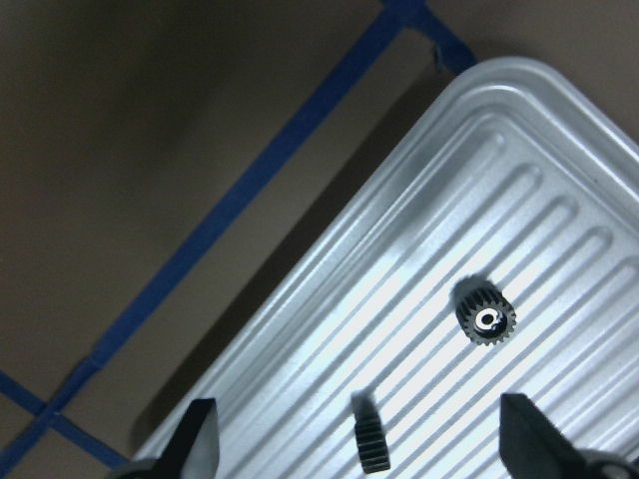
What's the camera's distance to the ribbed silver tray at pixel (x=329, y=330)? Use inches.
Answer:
8.1
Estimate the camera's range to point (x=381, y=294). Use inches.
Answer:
7.8
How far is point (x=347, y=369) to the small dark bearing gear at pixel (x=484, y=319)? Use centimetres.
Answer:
6.4
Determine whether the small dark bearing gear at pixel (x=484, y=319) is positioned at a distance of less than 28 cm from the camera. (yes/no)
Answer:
Yes.
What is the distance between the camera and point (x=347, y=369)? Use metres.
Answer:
0.211
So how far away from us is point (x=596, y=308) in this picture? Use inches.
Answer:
7.8
